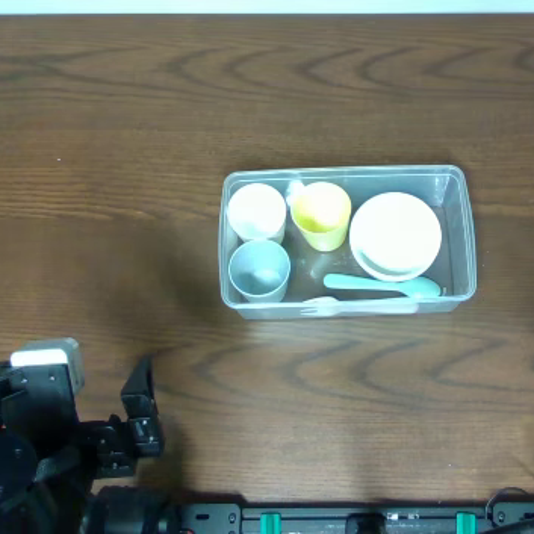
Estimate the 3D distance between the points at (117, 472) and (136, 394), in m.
0.069
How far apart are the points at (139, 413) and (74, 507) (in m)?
0.084
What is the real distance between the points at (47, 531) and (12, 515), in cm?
4.0
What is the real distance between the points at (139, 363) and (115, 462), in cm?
8.3
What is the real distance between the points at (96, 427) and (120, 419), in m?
0.018
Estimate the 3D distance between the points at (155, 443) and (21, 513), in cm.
15.8
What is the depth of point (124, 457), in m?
0.529
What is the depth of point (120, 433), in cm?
51.2
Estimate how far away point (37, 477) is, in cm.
40.5
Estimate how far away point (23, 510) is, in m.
0.400
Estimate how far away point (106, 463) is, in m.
0.534
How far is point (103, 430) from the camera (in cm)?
50.9
